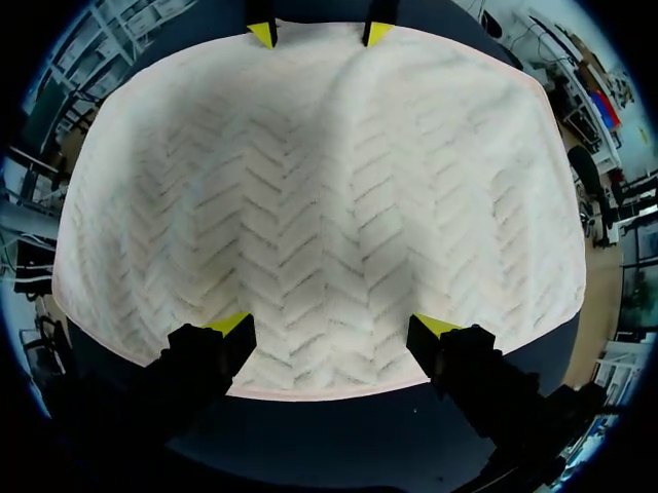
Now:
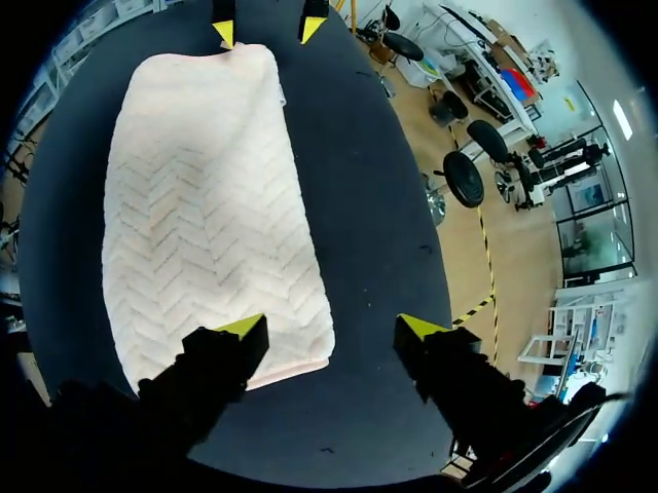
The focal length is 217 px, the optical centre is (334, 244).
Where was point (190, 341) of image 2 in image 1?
on the gripper
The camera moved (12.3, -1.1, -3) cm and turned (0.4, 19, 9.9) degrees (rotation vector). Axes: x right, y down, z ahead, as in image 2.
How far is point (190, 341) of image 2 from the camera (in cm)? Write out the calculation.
Match in image 1: it moves with the camera, so can't triangulate
Depth by eye ≈ 6.6 cm
